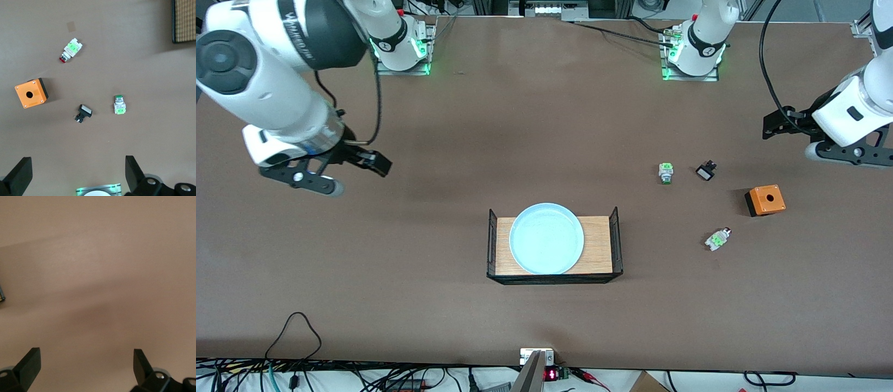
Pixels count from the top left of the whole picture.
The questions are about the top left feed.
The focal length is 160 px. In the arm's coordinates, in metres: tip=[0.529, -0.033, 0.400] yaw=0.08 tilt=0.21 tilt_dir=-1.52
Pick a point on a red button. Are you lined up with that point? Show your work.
Red button: pixel (70, 50)
Going straight down, the gripper lands at: (87, 83)
Gap right in the picture: about -0.050 m
Gap up in the picture: about 0.112 m
Picture right, in the arm's axes = (cos(yaw), sin(yaw)) = (cos(0.08), sin(0.08)) = (0.997, 0.080)
Picture up, in the arm's axes = (-sin(yaw), cos(yaw)) = (-0.080, 0.997)
Move = gap right * picture right + gap up * picture up = -0.050 * (0.997, 0.080) + 0.112 * (-0.080, 0.997) = (-0.059, 0.108) m
New position = tip + move = (0.529, -0.033) + (-0.059, 0.108) = (0.470, 0.075) m
Distance to move = sqrt((-0.059)^2 + 0.108^2) = 0.123 m
Lined up (within 0.02 m)? 0.123 >= 0.02, so no
